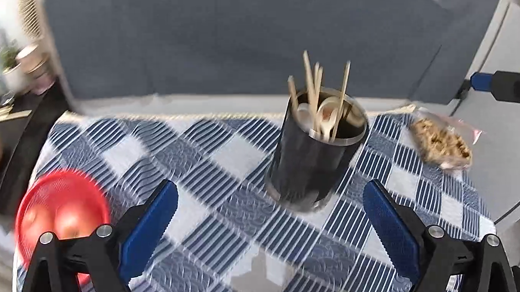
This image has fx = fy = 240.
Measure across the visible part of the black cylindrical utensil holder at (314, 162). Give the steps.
Real size ≈ 9.3 cm
Opposite edges: (279, 139), (349, 162)
Size in the image = √((349 − 279)² + (162 − 139)²) = 74 px
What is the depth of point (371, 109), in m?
0.585
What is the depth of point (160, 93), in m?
0.477
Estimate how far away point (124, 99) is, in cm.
46.5
